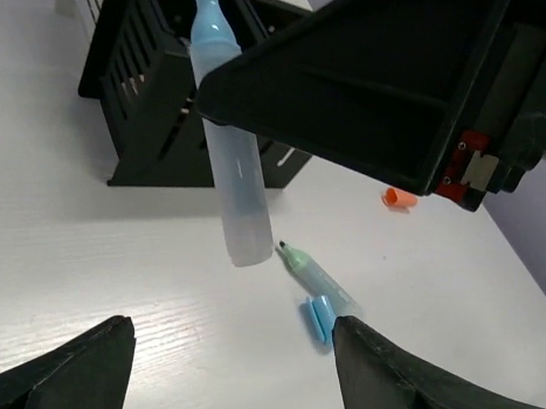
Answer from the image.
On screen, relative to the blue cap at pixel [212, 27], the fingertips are lower.
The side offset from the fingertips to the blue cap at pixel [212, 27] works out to 0.6 cm to the left.
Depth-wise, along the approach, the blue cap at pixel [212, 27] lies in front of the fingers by 7.6 cm.
